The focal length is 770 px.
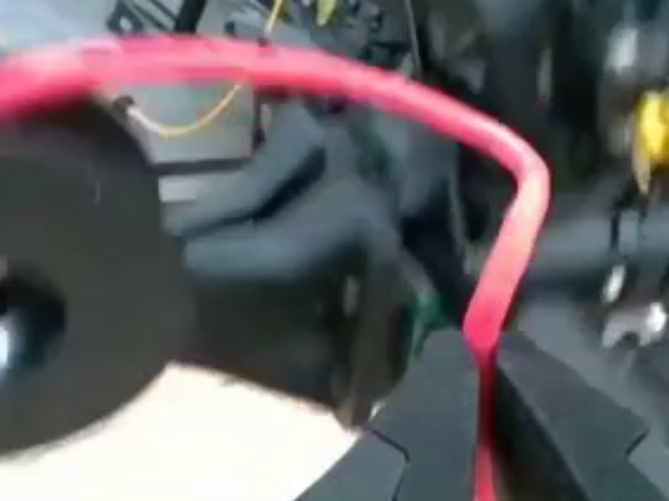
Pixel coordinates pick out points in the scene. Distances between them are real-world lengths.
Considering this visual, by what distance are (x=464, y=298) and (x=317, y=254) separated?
0.03 meters

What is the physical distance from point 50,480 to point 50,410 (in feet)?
0.91

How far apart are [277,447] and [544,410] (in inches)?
16.46

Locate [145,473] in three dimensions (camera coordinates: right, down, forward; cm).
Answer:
(-10.0, 11.9, 41.9)

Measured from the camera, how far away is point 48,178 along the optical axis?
0.12m

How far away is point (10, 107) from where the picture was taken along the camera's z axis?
122 mm

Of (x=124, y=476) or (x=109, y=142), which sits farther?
(x=124, y=476)

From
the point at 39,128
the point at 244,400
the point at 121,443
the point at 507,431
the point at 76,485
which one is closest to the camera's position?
the point at 507,431

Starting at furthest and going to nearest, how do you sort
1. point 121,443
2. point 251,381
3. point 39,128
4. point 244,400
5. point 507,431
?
point 244,400, point 121,443, point 251,381, point 39,128, point 507,431

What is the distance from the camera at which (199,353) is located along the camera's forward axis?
0.571 feet

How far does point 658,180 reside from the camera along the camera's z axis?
0.18 meters

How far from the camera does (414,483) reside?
0.06m

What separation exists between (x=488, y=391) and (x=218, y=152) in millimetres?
2669

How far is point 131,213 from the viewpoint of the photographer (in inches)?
5.10

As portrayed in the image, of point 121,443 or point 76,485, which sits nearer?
point 76,485

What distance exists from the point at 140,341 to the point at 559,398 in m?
0.09

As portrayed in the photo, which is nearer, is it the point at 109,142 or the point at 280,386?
the point at 109,142

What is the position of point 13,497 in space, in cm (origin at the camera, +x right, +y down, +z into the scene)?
(-15.1, 11.7, 37.6)

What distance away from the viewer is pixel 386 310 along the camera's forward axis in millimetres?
163

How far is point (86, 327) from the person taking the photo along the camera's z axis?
136 millimetres

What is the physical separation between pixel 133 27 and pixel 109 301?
326.5cm

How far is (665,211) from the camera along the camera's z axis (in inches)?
7.52

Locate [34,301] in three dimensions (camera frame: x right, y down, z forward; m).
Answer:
(-0.051, 0.009, 0.135)
